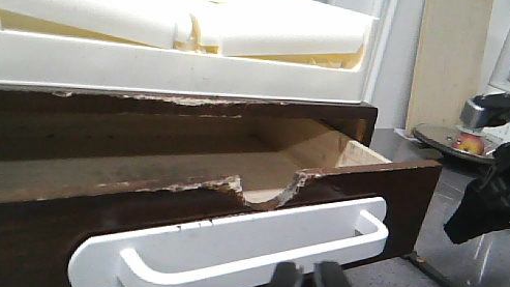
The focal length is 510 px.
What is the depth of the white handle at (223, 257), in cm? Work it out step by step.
Actual span ≈ 18.1 cm
Endpoints: (69, 280), (387, 233)
Span in pixels = √((387 − 69)² + (280 − 233)²) = 321 px
Depth = focal length × actual span ÷ span in pixels = 510 × 18.1 ÷ 321 = 28.8 cm
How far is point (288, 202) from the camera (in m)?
0.30
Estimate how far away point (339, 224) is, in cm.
33.3
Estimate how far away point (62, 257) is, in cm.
22.9
